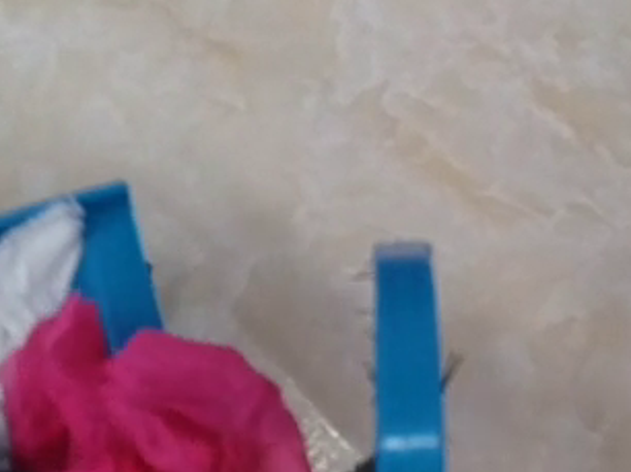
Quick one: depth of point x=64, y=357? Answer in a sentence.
The distance from the camera to point x=64, y=357 is 21.3cm.

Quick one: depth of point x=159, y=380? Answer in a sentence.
The distance from the camera to point x=159, y=380 is 19.6cm.

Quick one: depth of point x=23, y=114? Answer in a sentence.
The distance from the camera to point x=23, y=114 is 37.7cm.

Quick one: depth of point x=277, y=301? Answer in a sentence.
The distance from the camera to point x=277, y=301 is 34.7cm.

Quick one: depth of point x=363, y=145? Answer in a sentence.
The distance from the camera to point x=363, y=145 is 37.2cm.

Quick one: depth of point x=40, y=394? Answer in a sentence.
The distance from the camera to point x=40, y=394 is 21.3cm.

